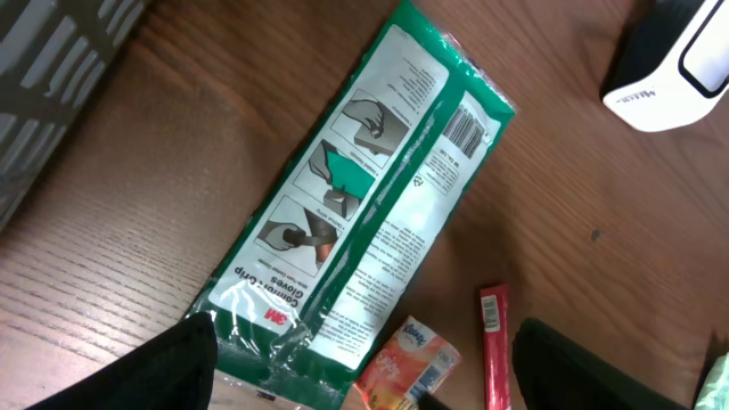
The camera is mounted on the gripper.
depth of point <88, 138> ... 222 millimetres
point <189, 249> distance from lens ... 248 millimetres
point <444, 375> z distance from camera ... 272 millimetres
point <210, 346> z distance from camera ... 94 millimetres
